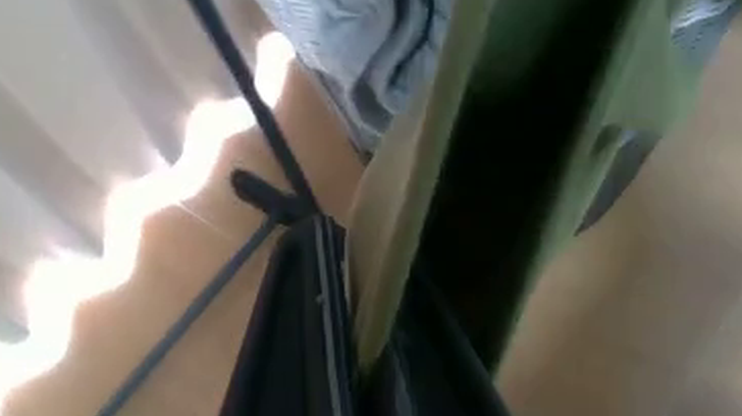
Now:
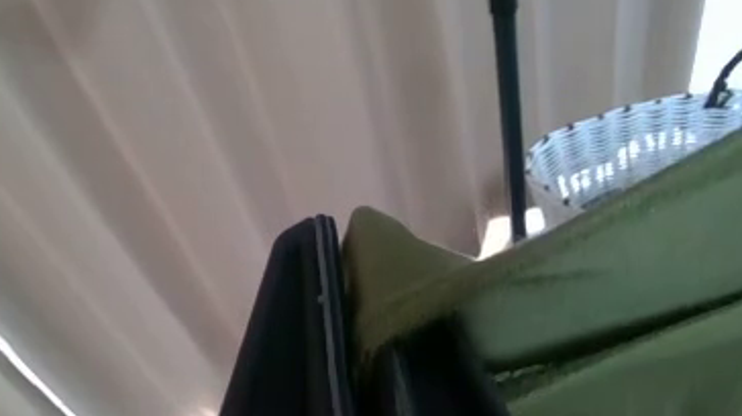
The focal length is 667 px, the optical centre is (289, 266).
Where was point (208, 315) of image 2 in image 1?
out of view
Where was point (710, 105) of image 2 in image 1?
out of view
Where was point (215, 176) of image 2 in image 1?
out of view
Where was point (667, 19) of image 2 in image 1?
out of view
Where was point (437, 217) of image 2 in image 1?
[180, 46]
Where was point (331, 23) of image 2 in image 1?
out of view
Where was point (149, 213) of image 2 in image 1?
out of view
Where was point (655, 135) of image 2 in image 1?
out of view
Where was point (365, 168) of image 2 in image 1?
out of view
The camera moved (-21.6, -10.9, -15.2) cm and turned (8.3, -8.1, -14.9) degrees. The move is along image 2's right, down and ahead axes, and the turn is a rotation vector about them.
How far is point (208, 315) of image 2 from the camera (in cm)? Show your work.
In image 1: out of view, so can't triangulate
Estimated depth ≈ 104.4 cm
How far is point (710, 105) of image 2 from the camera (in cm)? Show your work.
In image 1: out of view, so can't triangulate
Estimated depth ≈ 87.0 cm
